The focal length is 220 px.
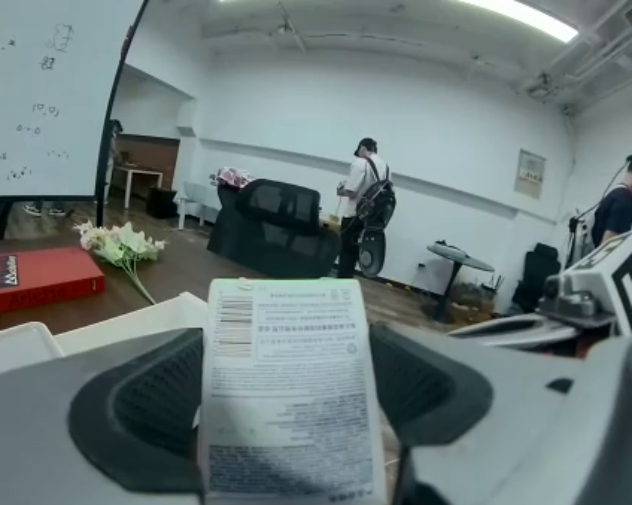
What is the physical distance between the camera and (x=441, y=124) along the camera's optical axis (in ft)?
7.792

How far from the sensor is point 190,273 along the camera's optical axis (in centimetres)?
53.8

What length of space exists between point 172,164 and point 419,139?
13.068 ft

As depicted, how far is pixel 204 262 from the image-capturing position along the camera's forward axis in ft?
2.038

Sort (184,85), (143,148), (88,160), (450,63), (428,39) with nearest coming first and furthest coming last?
1. (88,160)
2. (428,39)
3. (450,63)
4. (184,85)
5. (143,148)

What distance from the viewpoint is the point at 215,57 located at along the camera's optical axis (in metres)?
2.736

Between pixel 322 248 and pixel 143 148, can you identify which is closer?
pixel 322 248

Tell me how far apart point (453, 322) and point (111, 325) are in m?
2.931

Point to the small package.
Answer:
[291, 407]

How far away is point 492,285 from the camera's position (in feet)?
8.497

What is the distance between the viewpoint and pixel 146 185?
134.34 inches

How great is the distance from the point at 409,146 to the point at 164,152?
4040 mm

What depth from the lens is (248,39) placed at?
2383 millimetres

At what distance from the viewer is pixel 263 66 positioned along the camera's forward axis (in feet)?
8.655

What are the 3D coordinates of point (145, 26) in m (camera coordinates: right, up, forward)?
(-2.129, 2.842, 1.471)

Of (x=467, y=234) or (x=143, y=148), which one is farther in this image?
(x=143, y=148)

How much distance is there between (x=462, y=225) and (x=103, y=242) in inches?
129.07

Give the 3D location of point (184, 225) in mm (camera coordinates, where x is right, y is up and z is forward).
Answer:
(-2031, 370, 3097)
